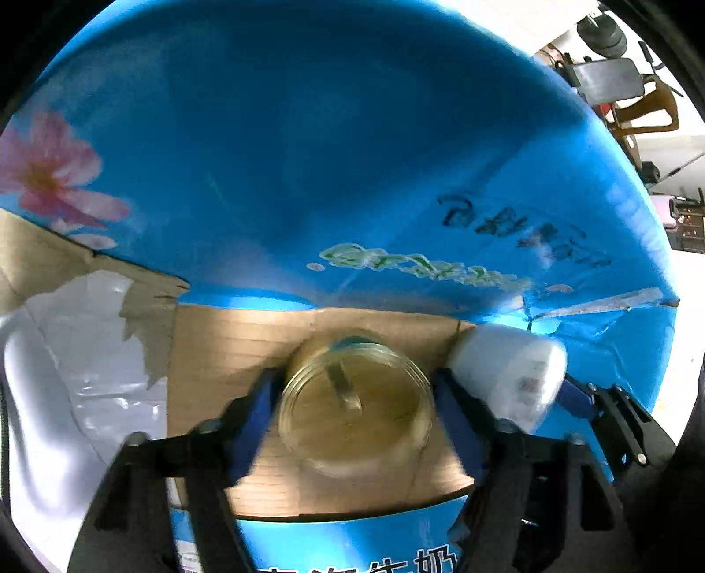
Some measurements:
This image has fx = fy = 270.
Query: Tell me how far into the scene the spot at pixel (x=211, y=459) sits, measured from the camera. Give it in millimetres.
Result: 60
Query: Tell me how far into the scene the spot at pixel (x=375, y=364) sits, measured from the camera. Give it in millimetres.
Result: 125
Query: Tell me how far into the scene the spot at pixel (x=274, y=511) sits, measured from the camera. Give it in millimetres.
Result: 149
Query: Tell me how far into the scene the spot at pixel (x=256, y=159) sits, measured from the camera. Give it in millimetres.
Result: 44
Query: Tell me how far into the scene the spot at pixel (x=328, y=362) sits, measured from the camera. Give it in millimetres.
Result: 118
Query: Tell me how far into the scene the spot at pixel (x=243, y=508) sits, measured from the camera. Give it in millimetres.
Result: 144
